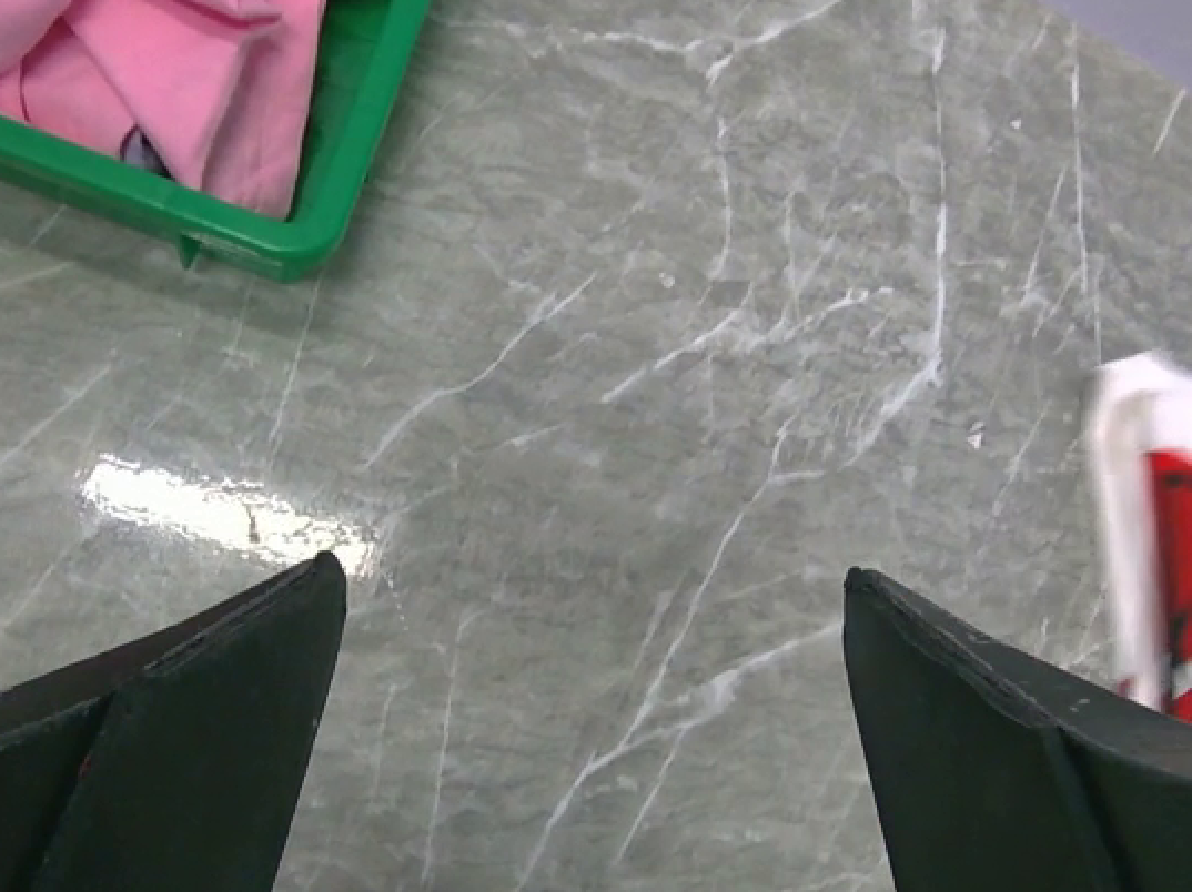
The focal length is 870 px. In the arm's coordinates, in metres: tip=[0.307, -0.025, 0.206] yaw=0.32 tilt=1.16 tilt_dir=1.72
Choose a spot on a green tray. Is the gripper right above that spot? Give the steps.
Green tray: pixel (156, 198)
Where the gripper would land: (424, 644)
Offset right in the picture: about -0.099 m
Offset up in the picture: about 0.127 m
Picture right, in the arm's axes = (cos(yaw), sin(yaw)) = (cos(0.32), sin(0.32)) = (0.949, 0.315)
Picture up, in the arm's axes = (-sin(yaw), cos(yaw)) = (-0.315, 0.949)
Move = offset right * picture right + offset up * picture up = -0.099 * (0.949, 0.315) + 0.127 * (-0.315, 0.949) = (-0.134, 0.089) m
Target = tip + move = (0.307, -0.025) + (-0.134, 0.089) = (0.173, 0.064) m
Distance to move = sqrt((-0.134)^2 + 0.089^2) = 0.161 m
Lined up (within 0.02 m)? 0.161 >= 0.02, so no
